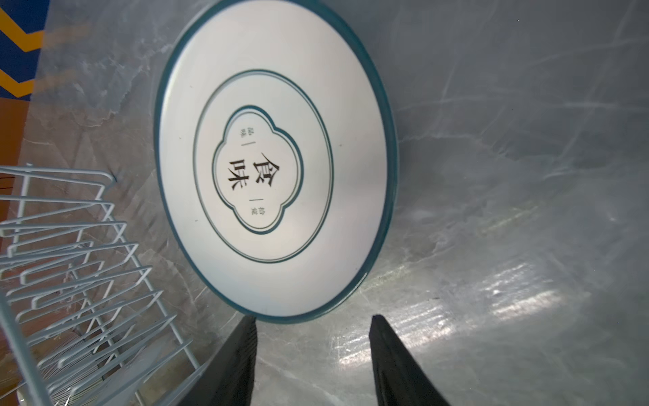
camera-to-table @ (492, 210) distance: 11.4 cm
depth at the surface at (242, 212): 16.1 cm
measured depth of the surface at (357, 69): 10.3 cm
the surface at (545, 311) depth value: 11.1 cm
